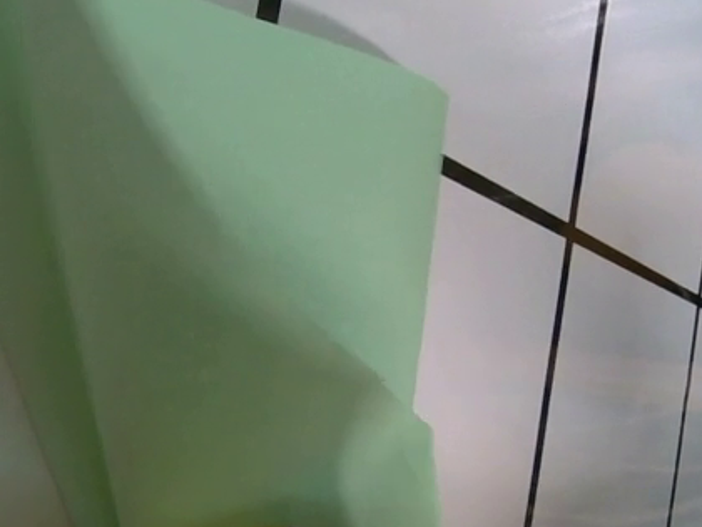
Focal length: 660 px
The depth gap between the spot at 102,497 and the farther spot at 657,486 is 0.136 m.
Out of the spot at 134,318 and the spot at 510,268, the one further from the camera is the spot at 510,268.
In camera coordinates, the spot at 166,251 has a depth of 0.086 m.
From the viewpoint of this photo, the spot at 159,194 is 0.085 m away.
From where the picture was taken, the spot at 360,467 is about 0.111 m away.
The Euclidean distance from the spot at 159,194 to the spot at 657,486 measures 0.202 m.
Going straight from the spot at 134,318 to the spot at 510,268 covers 0.091 m.
